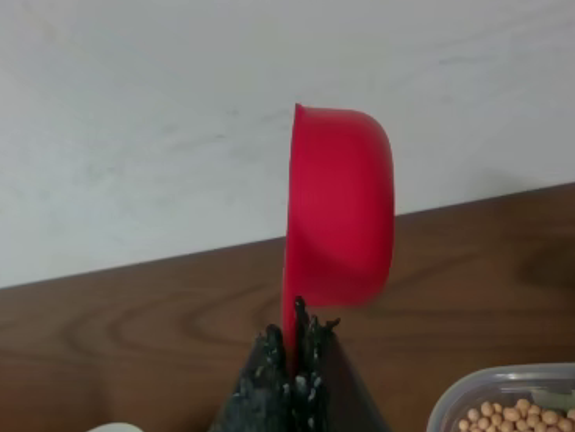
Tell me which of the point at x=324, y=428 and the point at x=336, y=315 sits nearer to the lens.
the point at x=324, y=428
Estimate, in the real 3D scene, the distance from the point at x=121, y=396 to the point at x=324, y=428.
approximately 49.1 cm
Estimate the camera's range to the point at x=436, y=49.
approximately 38.8 cm
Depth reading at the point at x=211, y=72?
approximately 45.0 cm
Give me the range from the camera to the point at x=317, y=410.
approximately 7.0 cm
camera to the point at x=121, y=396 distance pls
approximately 50.1 cm
